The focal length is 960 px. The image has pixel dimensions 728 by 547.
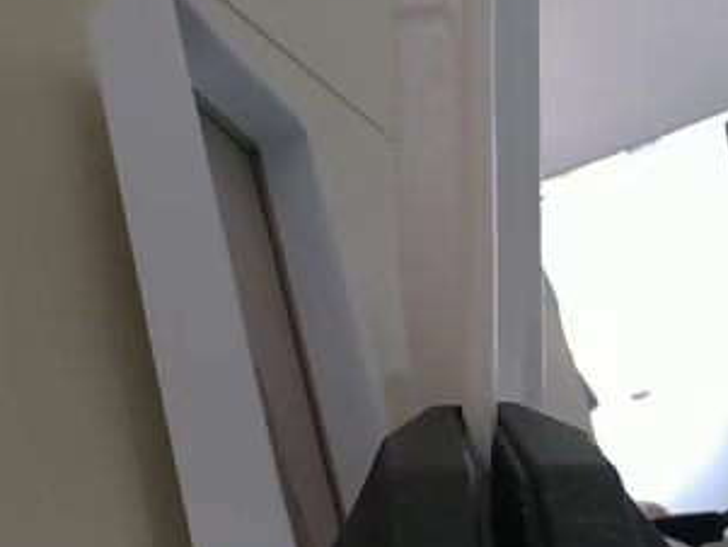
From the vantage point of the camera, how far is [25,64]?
0.223m

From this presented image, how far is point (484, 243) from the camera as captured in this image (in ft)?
0.317

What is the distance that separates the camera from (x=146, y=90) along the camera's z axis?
225 mm

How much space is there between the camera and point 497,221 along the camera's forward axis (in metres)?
0.097

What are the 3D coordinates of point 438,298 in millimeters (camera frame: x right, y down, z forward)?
(8, 3, 99)

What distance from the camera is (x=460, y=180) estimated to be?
99mm

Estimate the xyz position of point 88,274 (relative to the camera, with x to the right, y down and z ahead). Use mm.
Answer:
(-61, 1, 212)

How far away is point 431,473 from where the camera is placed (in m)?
0.076

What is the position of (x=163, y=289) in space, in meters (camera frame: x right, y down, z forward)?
(-0.043, 0.004, 0.206)

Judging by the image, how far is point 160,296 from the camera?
0.205 meters

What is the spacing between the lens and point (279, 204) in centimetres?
30.7

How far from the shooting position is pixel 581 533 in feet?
0.226

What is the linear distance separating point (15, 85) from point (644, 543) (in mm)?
189
